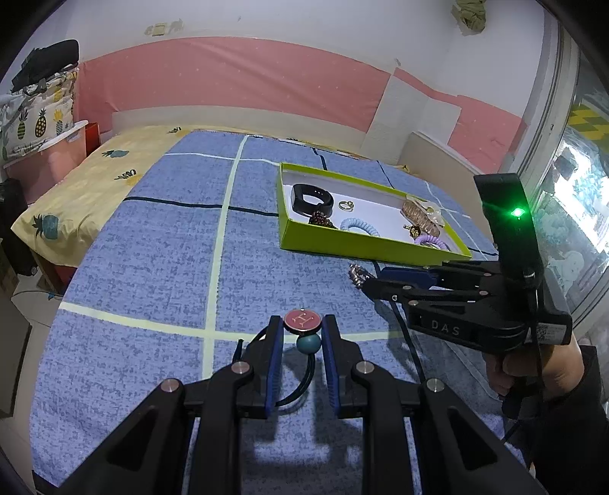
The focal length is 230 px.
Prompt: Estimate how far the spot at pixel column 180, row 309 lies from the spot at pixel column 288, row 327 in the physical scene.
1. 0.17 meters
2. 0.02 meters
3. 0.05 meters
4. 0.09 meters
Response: 4

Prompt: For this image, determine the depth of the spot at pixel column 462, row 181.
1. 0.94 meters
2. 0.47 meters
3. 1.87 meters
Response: 1

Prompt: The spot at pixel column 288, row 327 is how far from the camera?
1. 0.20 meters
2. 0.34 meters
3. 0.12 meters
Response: 3

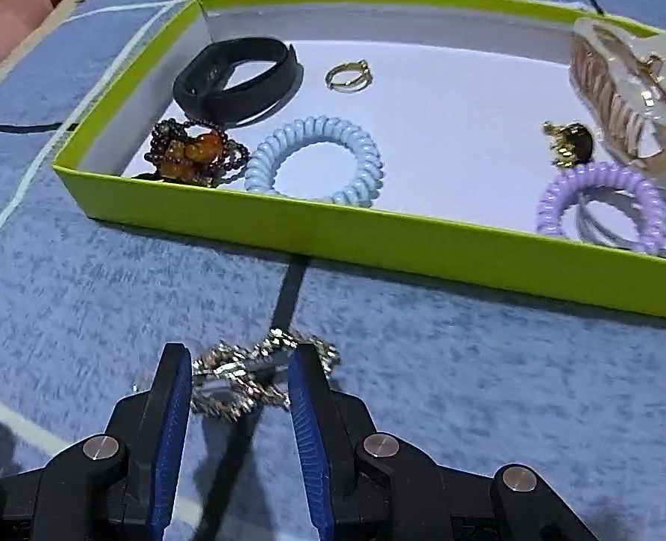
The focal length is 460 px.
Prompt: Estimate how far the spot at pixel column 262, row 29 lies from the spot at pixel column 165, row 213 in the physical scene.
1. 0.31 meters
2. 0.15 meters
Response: 2

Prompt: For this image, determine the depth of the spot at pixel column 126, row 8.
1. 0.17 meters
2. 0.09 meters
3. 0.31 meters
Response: 3

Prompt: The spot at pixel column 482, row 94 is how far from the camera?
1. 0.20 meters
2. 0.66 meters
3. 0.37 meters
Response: 1

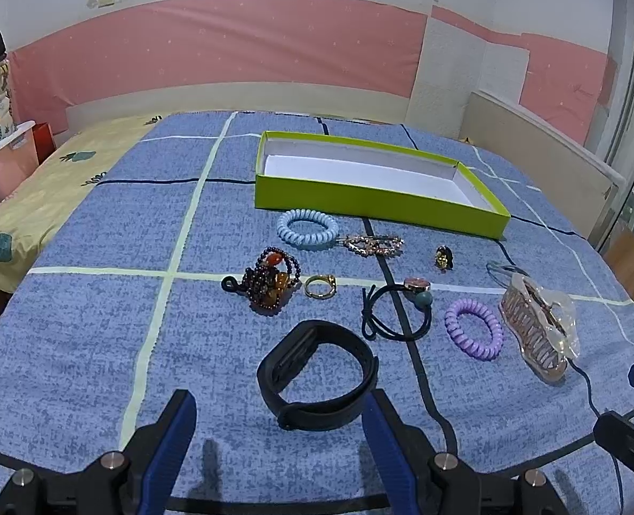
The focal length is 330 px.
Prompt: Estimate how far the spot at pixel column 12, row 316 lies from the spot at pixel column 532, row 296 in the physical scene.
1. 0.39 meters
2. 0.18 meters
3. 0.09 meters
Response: 1

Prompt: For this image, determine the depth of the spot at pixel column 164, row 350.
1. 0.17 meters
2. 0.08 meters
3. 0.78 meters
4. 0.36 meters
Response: 1

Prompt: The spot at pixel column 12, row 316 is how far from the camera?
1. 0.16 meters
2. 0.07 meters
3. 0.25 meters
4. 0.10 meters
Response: 1

